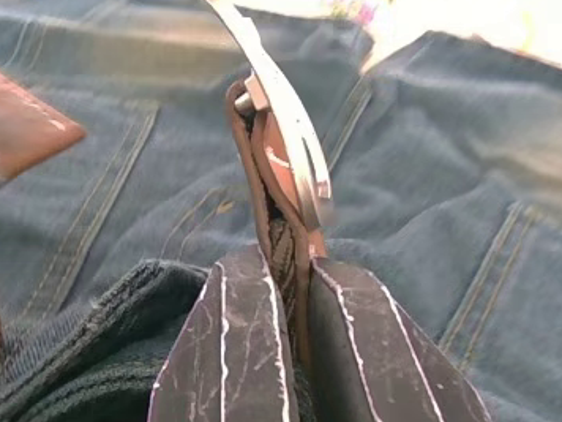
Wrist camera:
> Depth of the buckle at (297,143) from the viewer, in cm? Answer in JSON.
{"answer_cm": 10.5}
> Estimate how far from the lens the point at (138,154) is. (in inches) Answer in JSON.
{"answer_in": 10.4}
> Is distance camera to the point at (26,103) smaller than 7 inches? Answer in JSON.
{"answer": true}
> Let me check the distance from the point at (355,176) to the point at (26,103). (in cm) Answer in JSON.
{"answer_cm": 17.7}
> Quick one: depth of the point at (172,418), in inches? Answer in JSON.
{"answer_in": 2.5}
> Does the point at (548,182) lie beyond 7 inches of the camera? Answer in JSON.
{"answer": true}
